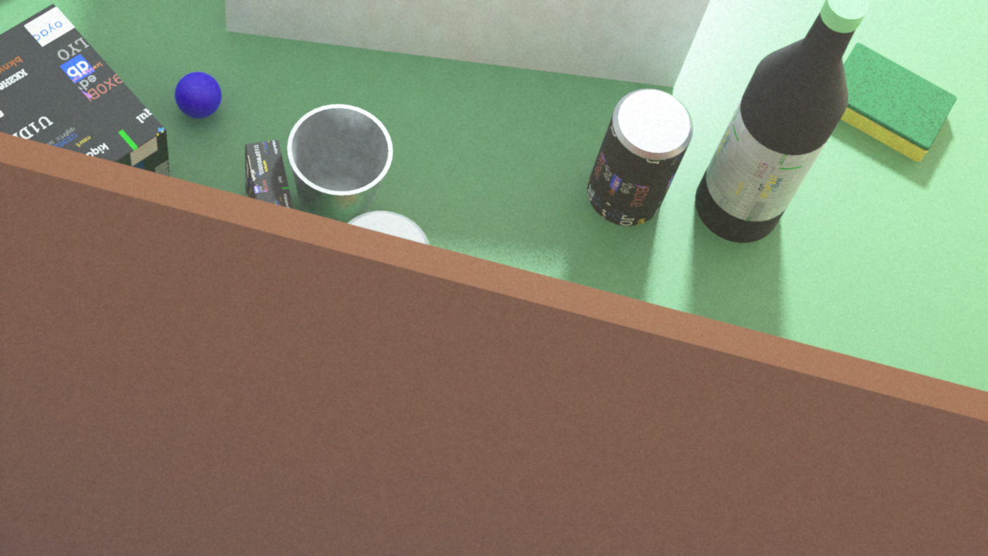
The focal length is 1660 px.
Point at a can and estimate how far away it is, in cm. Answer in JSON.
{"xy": [639, 156], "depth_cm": 131.6}
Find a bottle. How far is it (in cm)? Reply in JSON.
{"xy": [779, 128], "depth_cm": 126.9}
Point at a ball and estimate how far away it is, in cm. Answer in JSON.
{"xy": [197, 94], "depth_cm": 138.1}
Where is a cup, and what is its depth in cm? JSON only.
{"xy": [339, 161], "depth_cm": 139.0}
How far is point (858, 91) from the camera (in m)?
1.483
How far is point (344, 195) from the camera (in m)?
1.302
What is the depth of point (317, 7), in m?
1.415
